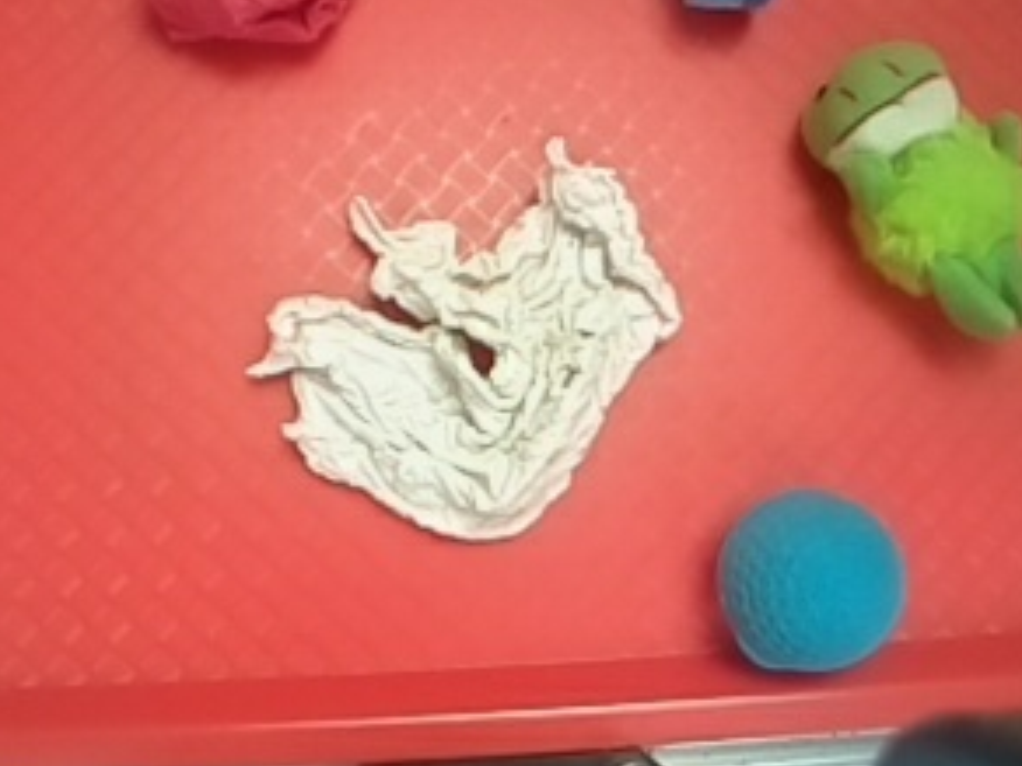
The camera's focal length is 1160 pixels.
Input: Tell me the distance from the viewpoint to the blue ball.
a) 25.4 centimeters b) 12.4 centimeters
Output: a) 25.4 centimeters
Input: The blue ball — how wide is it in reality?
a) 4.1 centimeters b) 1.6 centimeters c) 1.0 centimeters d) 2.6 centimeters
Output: a) 4.1 centimeters
